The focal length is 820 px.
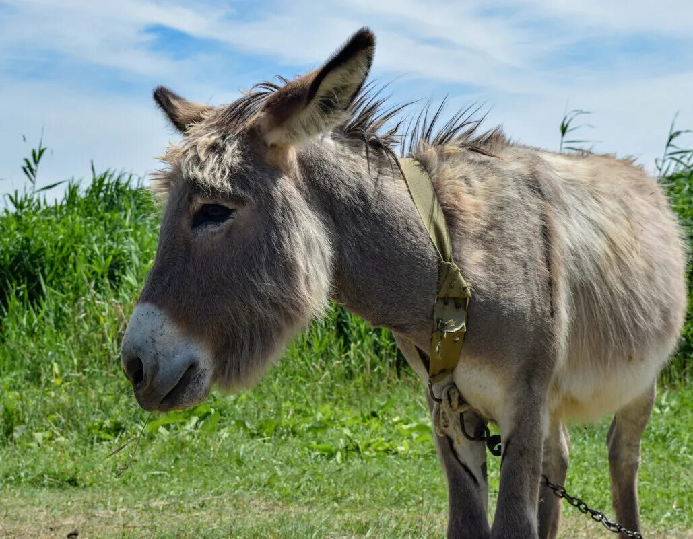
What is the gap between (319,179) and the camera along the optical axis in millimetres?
3061

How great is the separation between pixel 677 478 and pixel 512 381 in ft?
11.2

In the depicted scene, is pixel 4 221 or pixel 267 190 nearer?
pixel 267 190

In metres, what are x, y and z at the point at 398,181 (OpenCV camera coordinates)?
(0.20, -0.35, 3.26)

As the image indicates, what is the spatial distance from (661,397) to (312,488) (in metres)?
4.03

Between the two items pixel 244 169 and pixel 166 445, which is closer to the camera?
pixel 244 169

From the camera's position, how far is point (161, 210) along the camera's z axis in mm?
3305

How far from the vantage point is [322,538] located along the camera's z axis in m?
4.22

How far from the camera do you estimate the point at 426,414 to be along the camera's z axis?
23.1ft

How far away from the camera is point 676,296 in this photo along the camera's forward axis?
438 cm

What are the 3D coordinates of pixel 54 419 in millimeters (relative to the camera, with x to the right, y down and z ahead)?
(-2330, 1200, 6590)

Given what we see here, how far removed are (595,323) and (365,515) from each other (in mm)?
1936

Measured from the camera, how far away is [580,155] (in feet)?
14.9

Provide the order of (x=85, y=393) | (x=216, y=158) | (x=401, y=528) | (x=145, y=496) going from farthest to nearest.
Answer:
(x=85, y=393) > (x=145, y=496) > (x=401, y=528) > (x=216, y=158)

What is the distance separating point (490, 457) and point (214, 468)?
211 cm

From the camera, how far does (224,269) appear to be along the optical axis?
2881 mm

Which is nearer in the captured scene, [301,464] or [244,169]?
[244,169]

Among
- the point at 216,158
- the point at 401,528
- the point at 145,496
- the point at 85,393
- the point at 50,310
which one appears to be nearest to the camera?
the point at 216,158

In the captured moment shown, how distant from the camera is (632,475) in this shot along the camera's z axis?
15.3ft

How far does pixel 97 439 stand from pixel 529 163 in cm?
425

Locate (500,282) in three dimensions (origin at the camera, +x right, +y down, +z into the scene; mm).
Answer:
(594, 49, 3189)

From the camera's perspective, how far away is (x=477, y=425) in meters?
3.50

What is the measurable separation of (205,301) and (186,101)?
3.80ft
